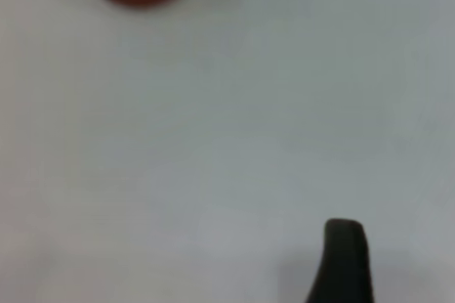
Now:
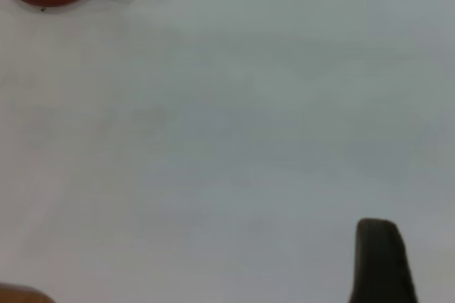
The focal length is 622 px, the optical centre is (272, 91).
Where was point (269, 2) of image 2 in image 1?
[192, 5]
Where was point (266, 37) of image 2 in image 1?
[192, 48]
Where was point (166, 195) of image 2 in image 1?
[95, 239]
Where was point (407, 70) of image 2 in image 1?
[343, 80]
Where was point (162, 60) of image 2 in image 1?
[78, 83]
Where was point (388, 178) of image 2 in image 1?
[325, 204]
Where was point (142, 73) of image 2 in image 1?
[58, 99]
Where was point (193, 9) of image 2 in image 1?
[108, 18]
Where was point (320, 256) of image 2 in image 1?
[257, 293]
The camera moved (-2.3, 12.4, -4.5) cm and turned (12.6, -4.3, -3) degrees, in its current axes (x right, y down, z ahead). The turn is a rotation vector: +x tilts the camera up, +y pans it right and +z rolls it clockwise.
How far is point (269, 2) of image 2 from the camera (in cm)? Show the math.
In image 1: (192, 5)
Lens distortion: small
With the camera's turn undone = (192, 5) rotated by (-12.6, 4.3, 3) degrees = (241, 140)
Shift in y = 140 - 2 = 138 px
Pixels from centre = 140 - 91 = 49 px
Depth = (focal length × move down - pixels from centre × move ahead) / shift = (622 × 12.4 - 49 × (-4.5)) / 138 = (7712.8 - (-220.5)) / 138 = 7933.3 / 138 = 57.5 cm
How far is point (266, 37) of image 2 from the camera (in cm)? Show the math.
In image 1: (192, 48)
Lens distortion: small
With the camera's turn undone = (192, 48) rotated by (-12.6, 4.3, 3) degrees = (238, 182)
Shift in y = 182 - 37 = 145 px
Pixels from centre = 182 - 91 = 91 px
Depth = (focal length × move down - pixels from centre × move ahead) / shift = (622 × 12.4 - 91 × (-4.5)) / 145 = (7712.8 - (-409.5)) / 145 = 8122.3 / 145 = 56.0 cm
